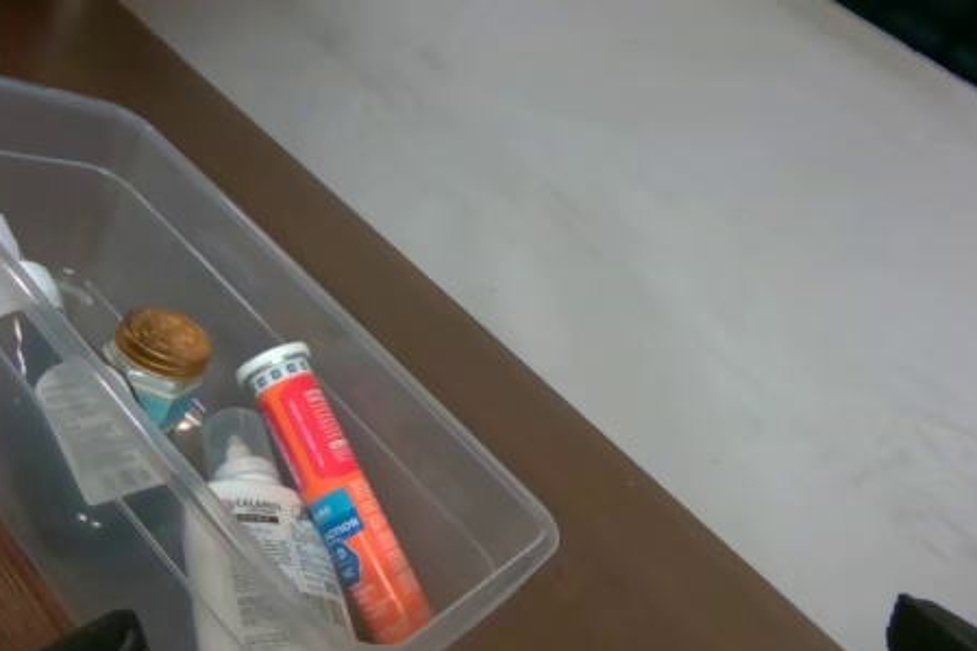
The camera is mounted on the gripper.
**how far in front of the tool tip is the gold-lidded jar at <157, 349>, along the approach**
0.220 m

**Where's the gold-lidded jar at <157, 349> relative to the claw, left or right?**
Left

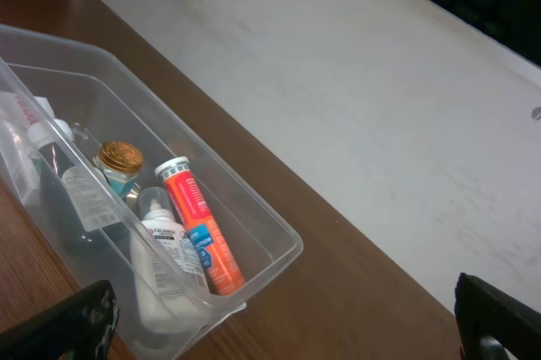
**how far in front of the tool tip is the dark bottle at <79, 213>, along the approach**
0.143 m

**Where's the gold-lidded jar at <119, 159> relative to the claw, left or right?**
Left

